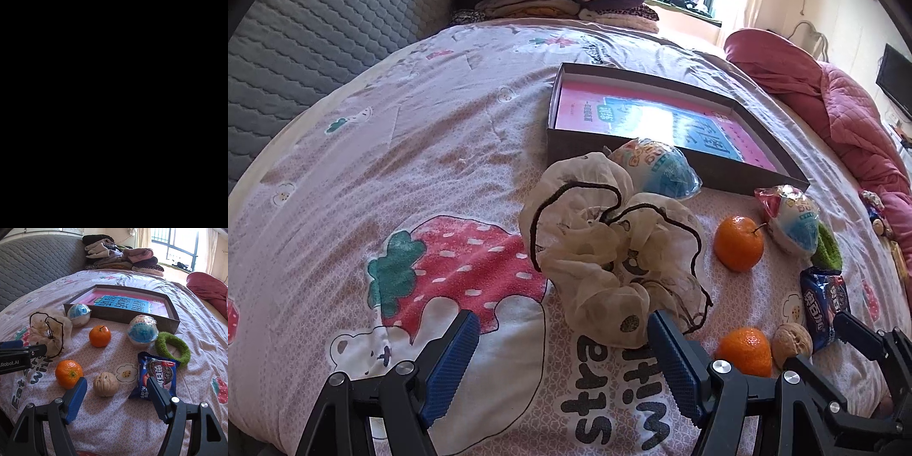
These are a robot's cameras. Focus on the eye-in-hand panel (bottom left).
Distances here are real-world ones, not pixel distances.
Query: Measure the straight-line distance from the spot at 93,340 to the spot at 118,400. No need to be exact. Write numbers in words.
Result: ten centimetres
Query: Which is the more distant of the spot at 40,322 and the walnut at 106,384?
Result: the spot at 40,322
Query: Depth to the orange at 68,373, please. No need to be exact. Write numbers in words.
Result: twelve centimetres
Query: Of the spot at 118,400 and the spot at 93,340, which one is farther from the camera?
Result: the spot at 93,340
